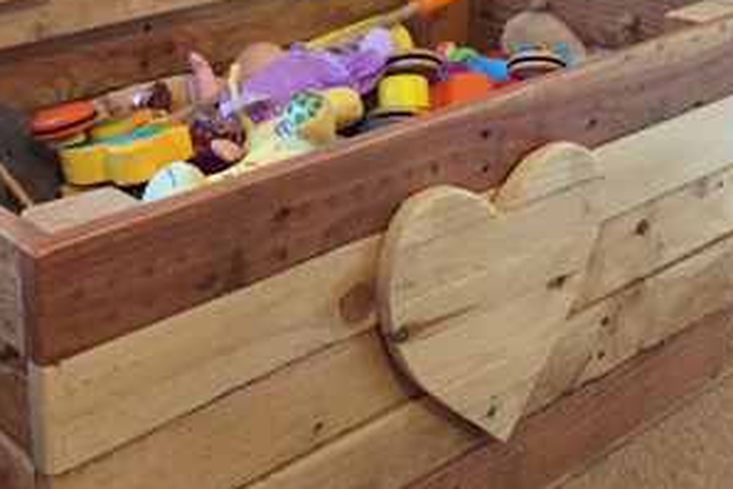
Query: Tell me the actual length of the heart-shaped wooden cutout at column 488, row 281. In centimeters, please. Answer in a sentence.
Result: Judging from the image, the heart-shaped wooden cutout at column 488, row 281 is about 30.1cm long.
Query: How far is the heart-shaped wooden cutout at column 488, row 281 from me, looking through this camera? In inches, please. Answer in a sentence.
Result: From the lens, the heart-shaped wooden cutout at column 488, row 281 is about 82.9in away.
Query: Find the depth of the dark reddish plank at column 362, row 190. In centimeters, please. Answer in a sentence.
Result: Looking through the camera, the dark reddish plank at column 362, row 190 is about 199.6cm away.
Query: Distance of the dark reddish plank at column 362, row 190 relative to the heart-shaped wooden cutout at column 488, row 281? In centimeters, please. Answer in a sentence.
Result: In the real scene, the heart-shaped wooden cutout at column 488, row 281 and the dark reddish plank at column 362, row 190 are separated by 20.3cm, point to point.
